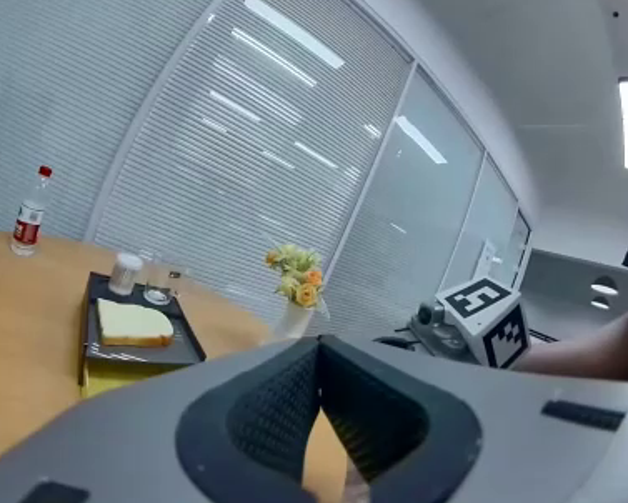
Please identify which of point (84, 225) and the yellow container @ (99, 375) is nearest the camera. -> The closer one is the yellow container @ (99, 375).
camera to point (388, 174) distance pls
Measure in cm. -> 138.9 cm, roughly.
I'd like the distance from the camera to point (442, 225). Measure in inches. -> Close to 69.2 in.
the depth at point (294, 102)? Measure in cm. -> Maybe 101.9 cm.
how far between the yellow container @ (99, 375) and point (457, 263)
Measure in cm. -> Roughly 228.0 cm in a straight line.
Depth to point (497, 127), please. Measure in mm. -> Estimated at 1919 mm.
